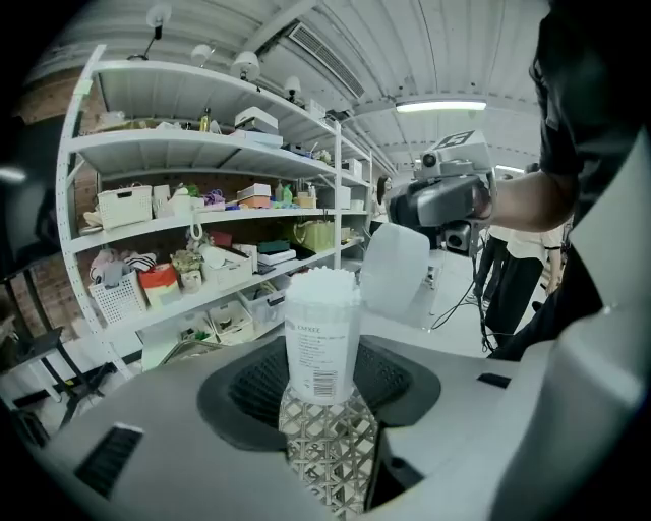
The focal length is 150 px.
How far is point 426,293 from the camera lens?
72.00 inches

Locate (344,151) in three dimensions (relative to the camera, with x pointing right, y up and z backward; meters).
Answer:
(0.306, 1.452, -1.765)

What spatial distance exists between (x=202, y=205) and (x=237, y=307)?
0.841m

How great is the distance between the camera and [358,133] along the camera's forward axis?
2384mm

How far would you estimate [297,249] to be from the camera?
4.704 ft

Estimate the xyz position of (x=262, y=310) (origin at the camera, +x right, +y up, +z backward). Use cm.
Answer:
(-40.8, -35.1, -101.3)

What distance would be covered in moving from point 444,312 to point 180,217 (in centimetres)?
241.6

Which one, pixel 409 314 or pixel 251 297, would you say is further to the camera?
pixel 409 314

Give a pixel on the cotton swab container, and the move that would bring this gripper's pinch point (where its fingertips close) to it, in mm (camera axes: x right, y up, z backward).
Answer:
(321,336), offset (-8, 10, 26)

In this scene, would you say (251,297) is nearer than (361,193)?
Yes

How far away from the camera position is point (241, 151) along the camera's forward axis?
0.777 meters

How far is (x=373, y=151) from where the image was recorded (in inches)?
124.02

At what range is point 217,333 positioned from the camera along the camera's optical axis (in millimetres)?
796

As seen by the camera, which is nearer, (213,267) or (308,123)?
(213,267)

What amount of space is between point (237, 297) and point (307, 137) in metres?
1.768

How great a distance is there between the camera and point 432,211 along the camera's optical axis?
94mm

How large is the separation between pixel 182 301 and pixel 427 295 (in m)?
2.459

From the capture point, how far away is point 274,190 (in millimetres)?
1624
